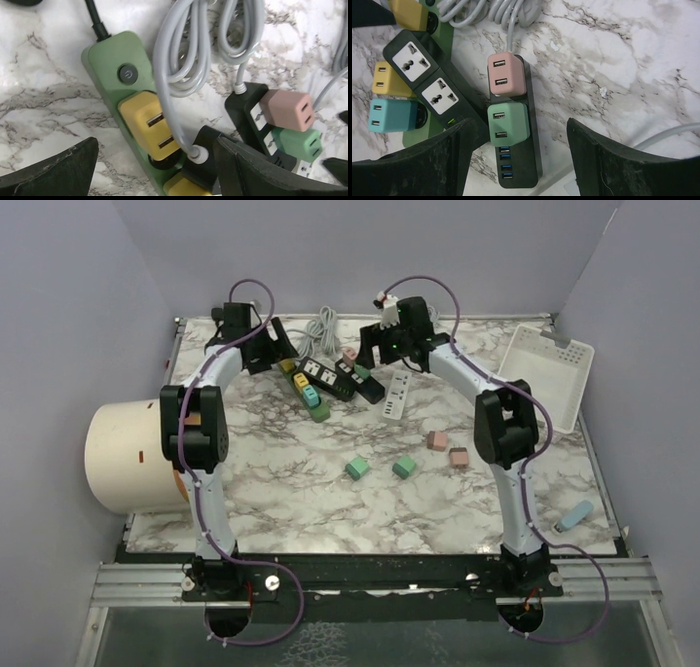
Q: What's the distance between the gripper's fingertips and the yellow plug at x=150, y=125 (inches)? Answer in JSON.
A: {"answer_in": 0.6}
Q: Is the green strip at x=110, y=54 right of the gripper or left of it? Answer in JSON.
A: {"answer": "left"}
Q: what's the forward distance to the green strip at x=110, y=54 from the fingertips along the tool axis
Give it in inches. Answer in JSON.
A: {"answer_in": 2.4}
